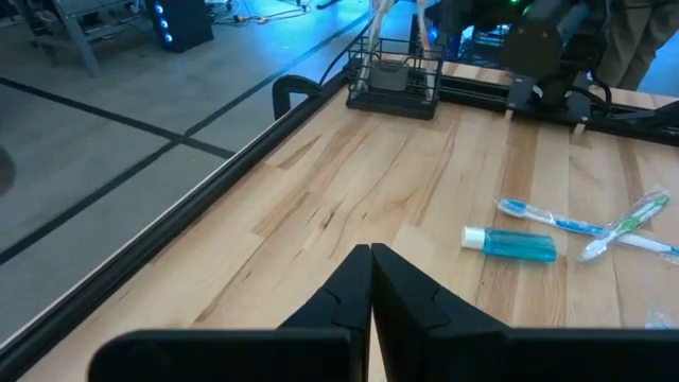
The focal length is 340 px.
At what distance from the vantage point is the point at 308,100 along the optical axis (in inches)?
24.02

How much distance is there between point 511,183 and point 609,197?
116 mm

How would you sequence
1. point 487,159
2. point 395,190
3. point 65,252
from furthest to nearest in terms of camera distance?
point 65,252
point 487,159
point 395,190

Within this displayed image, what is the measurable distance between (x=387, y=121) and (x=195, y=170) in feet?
5.073

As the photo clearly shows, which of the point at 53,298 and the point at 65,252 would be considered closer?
the point at 53,298

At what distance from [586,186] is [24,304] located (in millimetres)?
1760

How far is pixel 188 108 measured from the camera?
2.376 metres

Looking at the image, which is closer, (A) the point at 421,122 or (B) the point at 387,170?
(B) the point at 387,170

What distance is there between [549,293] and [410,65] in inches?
14.62

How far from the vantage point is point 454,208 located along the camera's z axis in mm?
422

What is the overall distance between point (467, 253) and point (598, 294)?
12.5 cm

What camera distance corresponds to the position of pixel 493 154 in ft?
1.654

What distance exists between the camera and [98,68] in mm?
2800

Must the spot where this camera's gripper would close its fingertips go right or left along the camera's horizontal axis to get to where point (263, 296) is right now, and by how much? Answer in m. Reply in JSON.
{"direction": "left", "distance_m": 0.086}

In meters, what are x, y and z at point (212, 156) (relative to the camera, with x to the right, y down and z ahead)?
(-0.733, -0.214, 1.949)

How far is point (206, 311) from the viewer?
0.324 m

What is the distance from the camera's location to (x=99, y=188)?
1.751 meters

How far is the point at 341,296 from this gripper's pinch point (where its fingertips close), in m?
0.041

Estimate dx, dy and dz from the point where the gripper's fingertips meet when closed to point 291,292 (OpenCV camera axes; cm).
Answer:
(-6.0, 7.8, 22.9)

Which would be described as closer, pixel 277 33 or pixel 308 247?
pixel 308 247

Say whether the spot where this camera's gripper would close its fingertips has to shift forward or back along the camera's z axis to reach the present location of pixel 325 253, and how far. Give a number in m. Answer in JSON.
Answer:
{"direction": "forward", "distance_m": 0.265}

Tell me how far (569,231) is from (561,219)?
17 millimetres

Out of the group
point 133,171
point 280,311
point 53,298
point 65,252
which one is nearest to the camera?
point 280,311

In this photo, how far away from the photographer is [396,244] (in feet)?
1.252

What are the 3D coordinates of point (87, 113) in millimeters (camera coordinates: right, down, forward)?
(-1759, -562, 2351)

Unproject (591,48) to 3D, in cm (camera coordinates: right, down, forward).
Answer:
(34.8, -20.3, 47.3)

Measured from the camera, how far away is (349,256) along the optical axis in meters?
0.096
